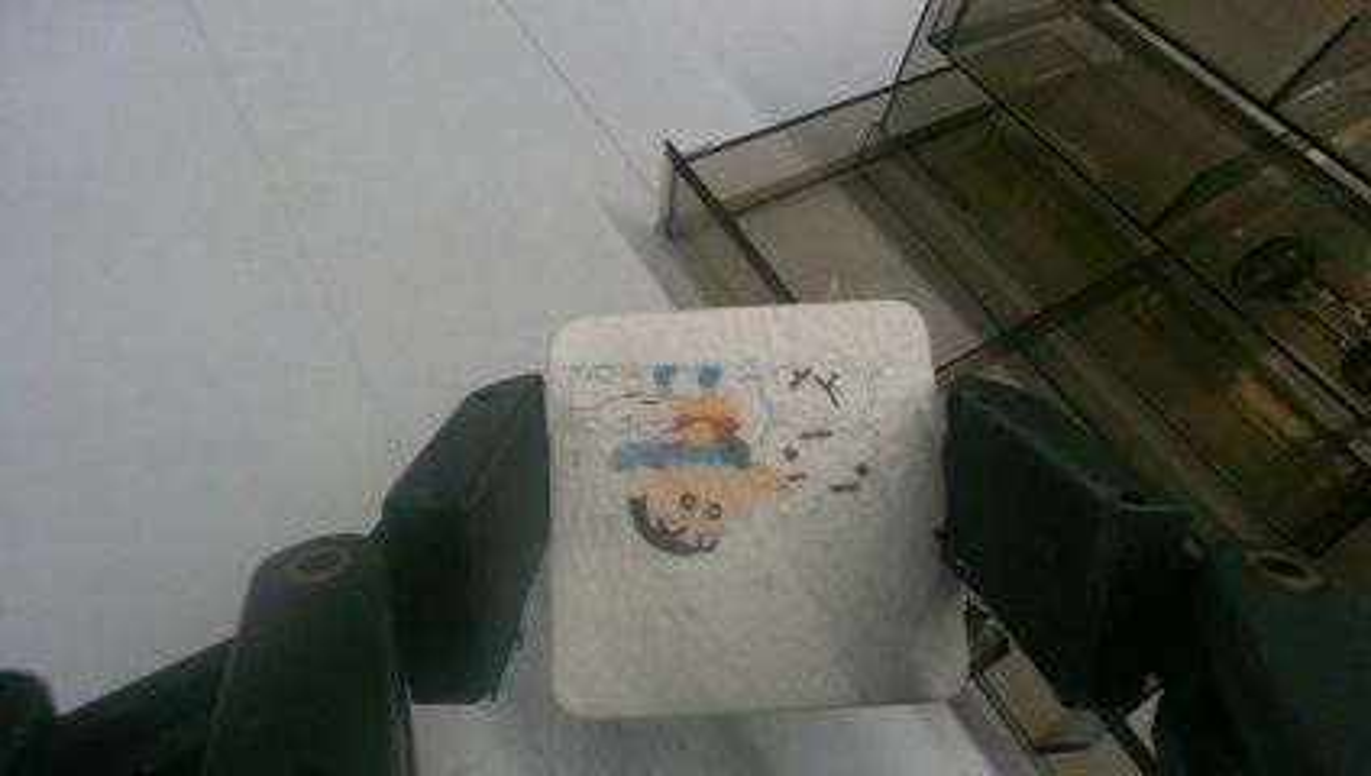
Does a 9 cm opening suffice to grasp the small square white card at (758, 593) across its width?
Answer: Yep
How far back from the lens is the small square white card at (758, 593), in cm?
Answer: 8.5 cm
